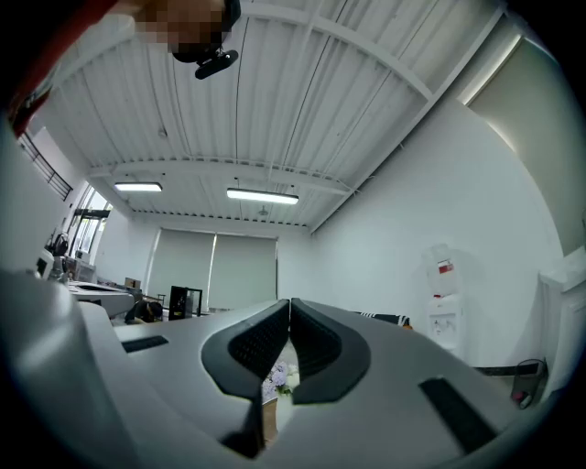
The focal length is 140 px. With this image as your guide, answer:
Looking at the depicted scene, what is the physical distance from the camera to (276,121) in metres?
1.378

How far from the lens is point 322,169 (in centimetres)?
210.2

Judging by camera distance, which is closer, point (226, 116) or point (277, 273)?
point (226, 116)

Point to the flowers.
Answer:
[281,378]

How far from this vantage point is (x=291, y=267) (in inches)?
139.52

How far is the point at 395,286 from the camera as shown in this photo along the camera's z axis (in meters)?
1.475

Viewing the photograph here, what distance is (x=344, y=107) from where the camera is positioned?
120.2 cm

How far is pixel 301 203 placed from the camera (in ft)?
9.656

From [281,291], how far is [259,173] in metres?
2.706

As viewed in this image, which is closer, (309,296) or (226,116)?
(226,116)

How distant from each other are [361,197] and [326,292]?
2.191m

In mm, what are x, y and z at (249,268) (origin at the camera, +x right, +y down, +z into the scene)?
(-1108, 933, 3399)

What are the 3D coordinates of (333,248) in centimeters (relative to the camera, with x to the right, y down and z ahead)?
(88.7, 35.5, 293.2)

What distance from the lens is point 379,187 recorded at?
184.5 cm

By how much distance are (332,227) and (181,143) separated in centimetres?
315.1

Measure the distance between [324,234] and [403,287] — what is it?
2.181 m

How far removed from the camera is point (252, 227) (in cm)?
359.2

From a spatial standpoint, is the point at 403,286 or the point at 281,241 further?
the point at 281,241
